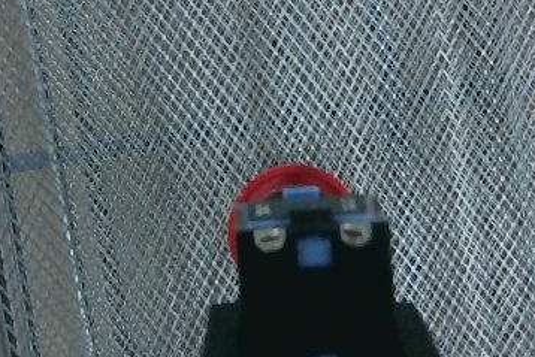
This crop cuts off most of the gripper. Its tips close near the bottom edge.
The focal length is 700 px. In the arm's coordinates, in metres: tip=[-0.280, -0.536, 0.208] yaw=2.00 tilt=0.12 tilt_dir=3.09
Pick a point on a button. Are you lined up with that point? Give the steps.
Button: pixel (305, 260)
Spot straight below the gripper: (312, 345)
Offset right in the picture ≈ -0.004 m
Offset up in the picture ≈ 0.026 m
Picture right, in the arm's axes = (cos(yaw), sin(yaw)) = (cos(2.00), sin(2.00)) = (-0.416, 0.909)
Picture up, in the arm's axes = (-sin(yaw), cos(yaw)) = (-0.909, -0.416)
Move = offset right · picture right + offset up · picture up = -0.004 · (-0.416, 0.909) + 0.026 · (-0.909, -0.416) = (-0.022, -0.014) m
Target = tip + move = (-0.280, -0.536) + (-0.022, -0.014) = (-0.302, -0.550) m
Distance to move = √((-0.022)² + (-0.014)²) = 0.026 m
Lined up (within 0.02 m)? 0.026 ≥ 0.02, so no
